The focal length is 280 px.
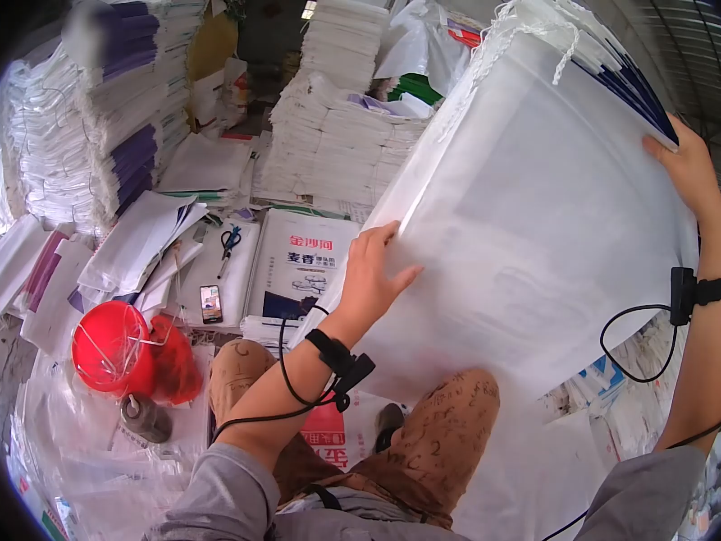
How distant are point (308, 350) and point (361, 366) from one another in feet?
0.278

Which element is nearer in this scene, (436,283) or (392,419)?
(436,283)

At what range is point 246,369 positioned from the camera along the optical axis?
39.3 centimetres

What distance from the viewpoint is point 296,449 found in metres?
0.410

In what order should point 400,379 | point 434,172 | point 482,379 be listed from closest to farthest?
point 434,172 → point 482,379 → point 400,379

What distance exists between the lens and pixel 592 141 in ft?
0.638

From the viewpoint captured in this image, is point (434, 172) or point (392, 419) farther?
point (392, 419)

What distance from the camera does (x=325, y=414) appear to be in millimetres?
816

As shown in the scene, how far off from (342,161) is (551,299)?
4.909 ft

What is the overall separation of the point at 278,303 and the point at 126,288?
0.631 m

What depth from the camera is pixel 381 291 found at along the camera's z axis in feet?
1.266

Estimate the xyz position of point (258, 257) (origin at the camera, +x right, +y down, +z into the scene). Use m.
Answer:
(-0.441, -0.057, 1.148)

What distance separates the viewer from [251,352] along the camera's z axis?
41.9 cm

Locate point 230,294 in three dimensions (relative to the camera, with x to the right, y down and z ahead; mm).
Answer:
(-485, 89, 956)

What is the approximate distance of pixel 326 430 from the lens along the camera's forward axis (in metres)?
0.779

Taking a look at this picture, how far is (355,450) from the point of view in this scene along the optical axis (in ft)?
2.515

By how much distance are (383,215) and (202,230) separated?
102.8cm

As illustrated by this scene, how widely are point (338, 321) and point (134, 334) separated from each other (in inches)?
28.11

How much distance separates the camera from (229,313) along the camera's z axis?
2.966 ft

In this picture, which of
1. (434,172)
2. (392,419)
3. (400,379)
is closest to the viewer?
(434,172)

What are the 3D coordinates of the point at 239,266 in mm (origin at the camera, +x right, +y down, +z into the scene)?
(-495, -16, 1059)

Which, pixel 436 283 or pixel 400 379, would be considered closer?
pixel 436 283

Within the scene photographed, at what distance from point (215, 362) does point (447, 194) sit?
0.445 metres
